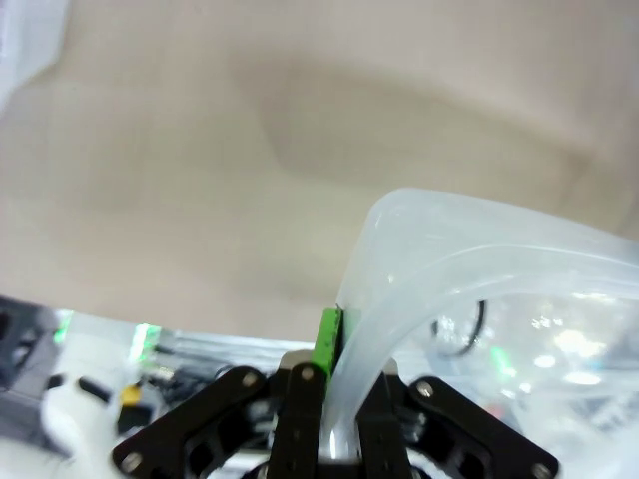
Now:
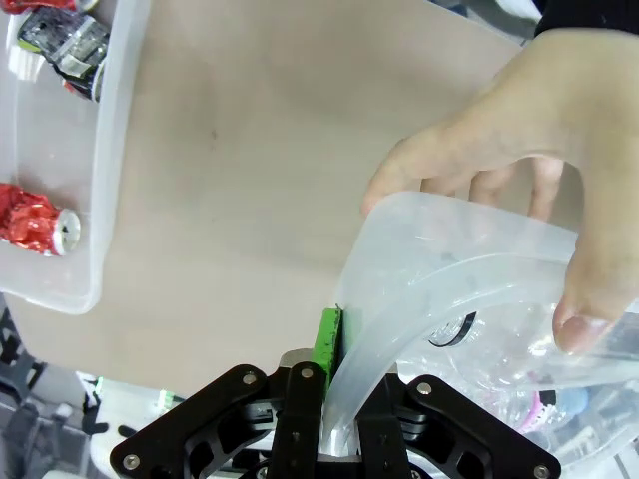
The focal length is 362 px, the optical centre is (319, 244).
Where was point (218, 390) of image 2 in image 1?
on the gripper
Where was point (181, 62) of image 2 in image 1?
out of view
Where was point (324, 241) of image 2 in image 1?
[359, 37]
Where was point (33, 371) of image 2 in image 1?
[22, 350]
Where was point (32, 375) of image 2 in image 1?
[21, 355]
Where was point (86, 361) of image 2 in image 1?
[30, 282]
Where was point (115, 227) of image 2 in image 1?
[63, 42]
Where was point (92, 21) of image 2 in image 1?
out of view
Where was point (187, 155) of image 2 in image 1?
out of view
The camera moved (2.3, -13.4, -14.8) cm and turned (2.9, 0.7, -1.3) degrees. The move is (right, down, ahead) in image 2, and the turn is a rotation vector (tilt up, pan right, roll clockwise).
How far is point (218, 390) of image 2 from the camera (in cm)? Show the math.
Match in image 1: it moves with the camera, so can't triangulate
Estimated depth ≈ 9.7 cm
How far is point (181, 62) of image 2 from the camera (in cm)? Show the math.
Match in image 1: out of view, so can't triangulate
Estimated depth ≈ 27.2 cm
